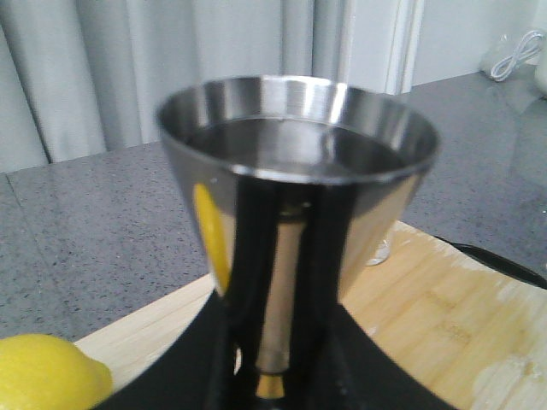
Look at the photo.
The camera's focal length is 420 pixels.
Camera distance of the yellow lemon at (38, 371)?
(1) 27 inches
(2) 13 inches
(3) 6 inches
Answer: 3
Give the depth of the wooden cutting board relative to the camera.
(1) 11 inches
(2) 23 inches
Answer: 1
